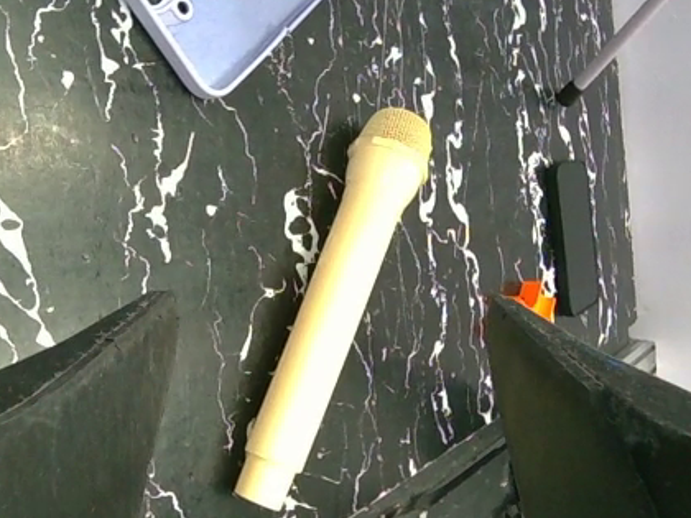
Give me the direct distance from the spot at (106, 421) to the spot at (242, 490).
A) 436 mm
B) 827 mm
C) 230 mm
D) 1568 mm
C
Range to the spot at (507, 124)?
A) 1814 mm
B) 555 mm
C) 1003 mm
D) 307 mm
B
how far between the spot at (568, 10) and the spot at (500, 170)
A) 239 mm
B) 509 mm
C) 112 mm
A
When you look at this photo, can you tell me which of the two, the spot at (568, 10) or the spot at (500, 170), is positioned farther away from the camera that took it?
A) the spot at (500, 170)
B) the spot at (568, 10)
B
Taking depth into account, what's the distance between the spot at (112, 448) and the spot at (645, 214)?
A) 323 mm
B) 807 mm
C) 511 mm
B
Would you say the spot at (112, 448) sits under 50 mm away from the camera?
A) No
B) Yes
A
